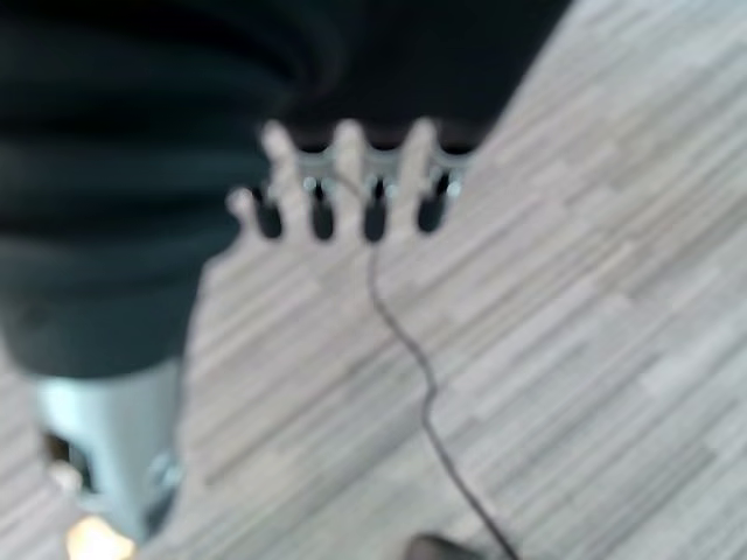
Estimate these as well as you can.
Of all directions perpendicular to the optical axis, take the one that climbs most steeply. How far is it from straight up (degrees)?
59
